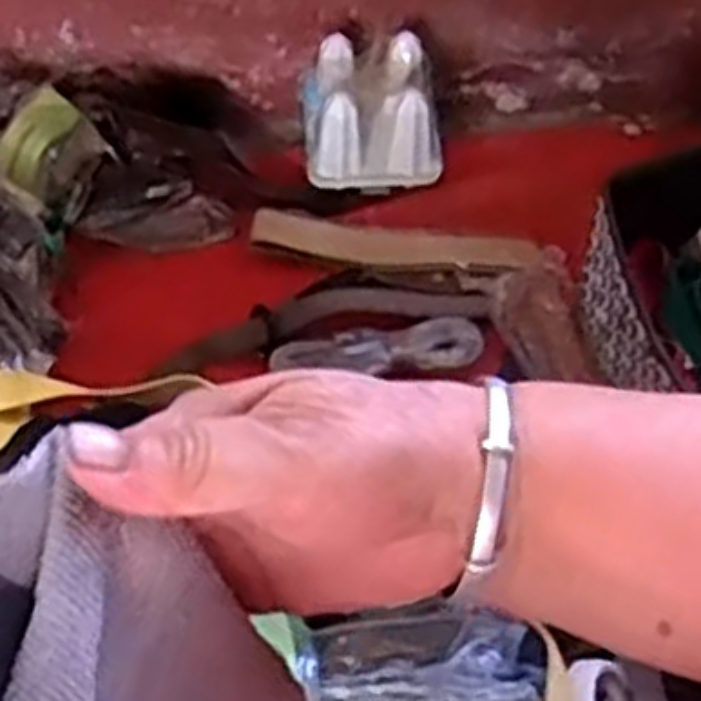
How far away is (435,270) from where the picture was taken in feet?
3.493

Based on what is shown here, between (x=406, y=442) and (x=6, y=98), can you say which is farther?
(x=6, y=98)

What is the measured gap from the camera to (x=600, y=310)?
0.927 meters

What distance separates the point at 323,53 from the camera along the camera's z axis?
107.1cm

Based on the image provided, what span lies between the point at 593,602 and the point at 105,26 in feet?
2.949

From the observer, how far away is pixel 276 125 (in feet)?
3.889

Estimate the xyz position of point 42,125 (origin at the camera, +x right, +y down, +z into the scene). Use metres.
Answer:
(-0.262, -0.191, 1.023)

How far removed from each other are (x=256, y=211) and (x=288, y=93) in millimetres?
138

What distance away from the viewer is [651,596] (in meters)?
0.320

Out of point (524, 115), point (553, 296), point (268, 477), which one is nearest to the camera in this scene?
point (268, 477)

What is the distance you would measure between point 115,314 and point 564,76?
1.627ft

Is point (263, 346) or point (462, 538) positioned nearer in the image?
point (462, 538)

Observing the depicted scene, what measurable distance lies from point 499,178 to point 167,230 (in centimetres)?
32.1

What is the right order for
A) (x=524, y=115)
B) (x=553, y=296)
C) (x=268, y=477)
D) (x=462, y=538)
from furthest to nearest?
1. (x=524, y=115)
2. (x=553, y=296)
3. (x=462, y=538)
4. (x=268, y=477)

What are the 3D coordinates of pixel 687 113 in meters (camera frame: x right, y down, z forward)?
(0.343, -0.241, 1.211)

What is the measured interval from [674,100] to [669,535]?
0.967m

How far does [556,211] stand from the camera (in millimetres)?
1157

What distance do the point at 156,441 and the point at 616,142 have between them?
0.995m

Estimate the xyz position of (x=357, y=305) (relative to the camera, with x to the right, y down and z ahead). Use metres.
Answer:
(0.006, -0.039, 1.043)

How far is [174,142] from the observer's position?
1.098 m

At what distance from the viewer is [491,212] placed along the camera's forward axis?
3.748 ft

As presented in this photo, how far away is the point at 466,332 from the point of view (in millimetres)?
1016

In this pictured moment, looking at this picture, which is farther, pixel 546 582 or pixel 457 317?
pixel 457 317
